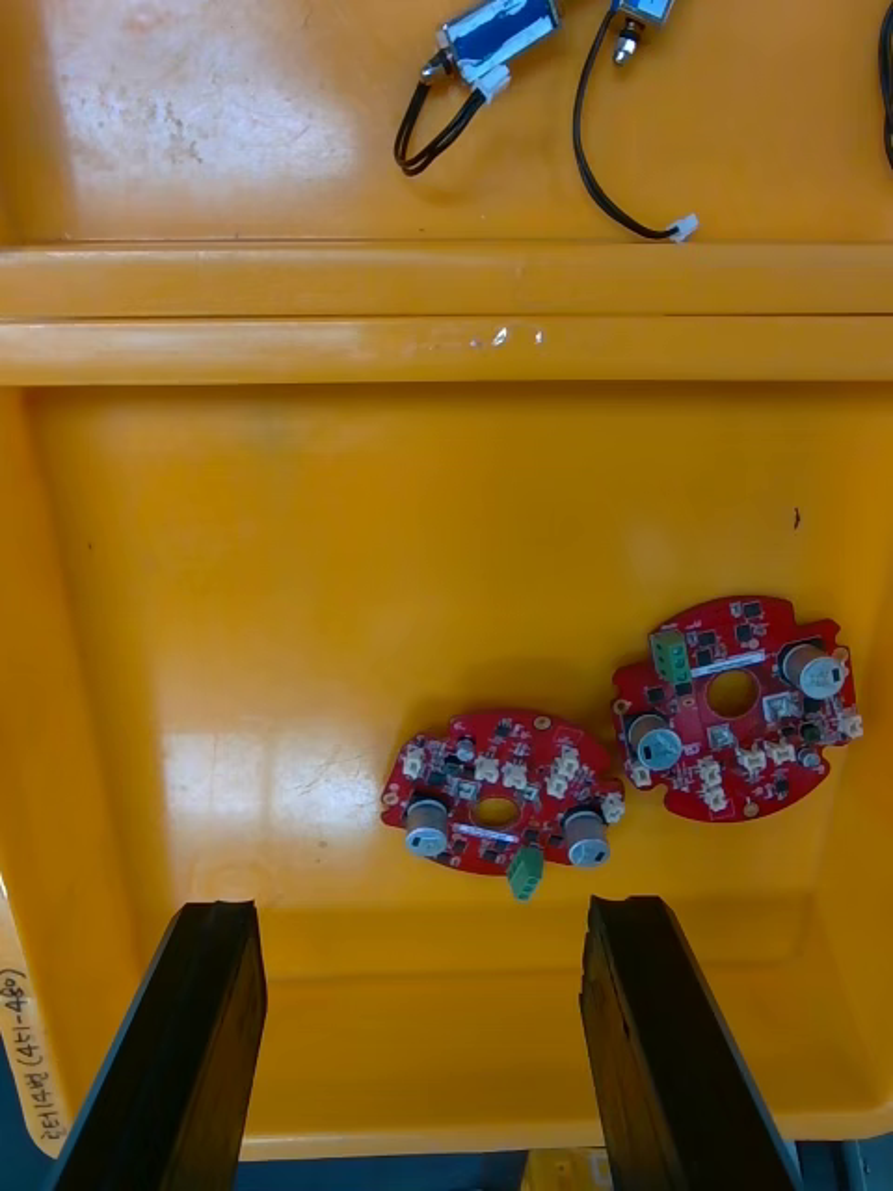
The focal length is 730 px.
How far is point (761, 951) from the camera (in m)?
0.33
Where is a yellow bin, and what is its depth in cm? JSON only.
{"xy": [268, 456], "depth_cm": 24.5}
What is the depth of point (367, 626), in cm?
26.9
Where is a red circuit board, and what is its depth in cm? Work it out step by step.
Position in the image: (776, 747)
Endpoints: (618, 731), (852, 687)
Span in the image = √((852 - 618)² + (731 - 687)²) = 238 px
Actual span ≈ 9.1 cm
Depth = focal length × actual span / span in the image = 730 × 9.1 / 238 = 27.9 cm
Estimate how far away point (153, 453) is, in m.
0.24
